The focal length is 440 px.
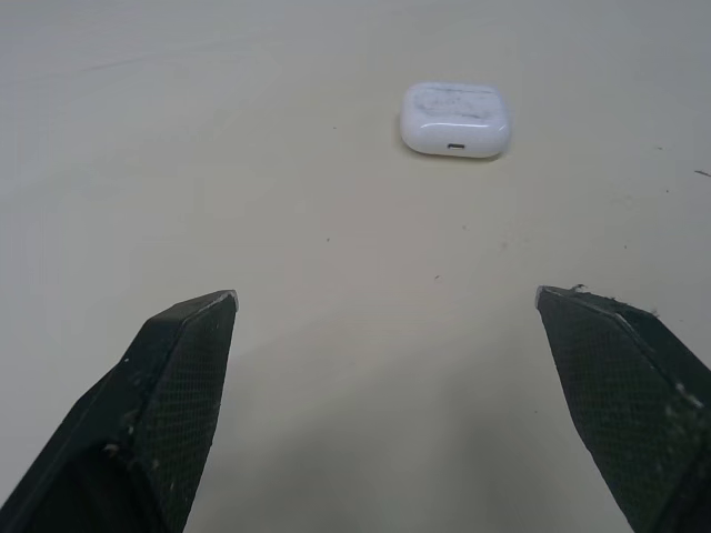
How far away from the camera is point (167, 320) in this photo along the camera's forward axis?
0.074 meters

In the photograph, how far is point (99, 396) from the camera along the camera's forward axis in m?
0.061

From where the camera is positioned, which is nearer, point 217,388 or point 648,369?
point 648,369

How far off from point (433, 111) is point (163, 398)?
0.647 ft

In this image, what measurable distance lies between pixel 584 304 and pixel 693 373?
2.2 centimetres

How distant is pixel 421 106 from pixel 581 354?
173 mm

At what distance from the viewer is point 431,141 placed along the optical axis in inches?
8.46

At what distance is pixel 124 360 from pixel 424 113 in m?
0.192

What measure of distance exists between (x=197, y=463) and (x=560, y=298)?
7.7 centimetres

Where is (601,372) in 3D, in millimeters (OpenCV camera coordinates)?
(42, 18, 76)

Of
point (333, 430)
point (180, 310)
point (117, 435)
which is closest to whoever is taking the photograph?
point (117, 435)

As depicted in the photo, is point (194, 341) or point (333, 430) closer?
point (194, 341)

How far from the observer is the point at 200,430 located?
0.250 feet

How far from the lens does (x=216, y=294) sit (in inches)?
3.80

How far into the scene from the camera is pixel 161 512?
63mm

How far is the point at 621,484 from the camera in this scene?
7.0cm

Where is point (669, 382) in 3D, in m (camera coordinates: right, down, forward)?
(0.044, 0.016, 0.061)

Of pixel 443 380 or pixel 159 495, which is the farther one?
pixel 443 380

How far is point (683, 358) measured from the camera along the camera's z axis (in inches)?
2.54

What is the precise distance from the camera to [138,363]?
6.5 cm

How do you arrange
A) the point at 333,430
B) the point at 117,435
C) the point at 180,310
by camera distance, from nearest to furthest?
1. the point at 117,435
2. the point at 180,310
3. the point at 333,430

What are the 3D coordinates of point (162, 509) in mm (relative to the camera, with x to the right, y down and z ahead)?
(-28, 34, 63)

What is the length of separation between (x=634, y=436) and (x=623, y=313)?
0.020 meters
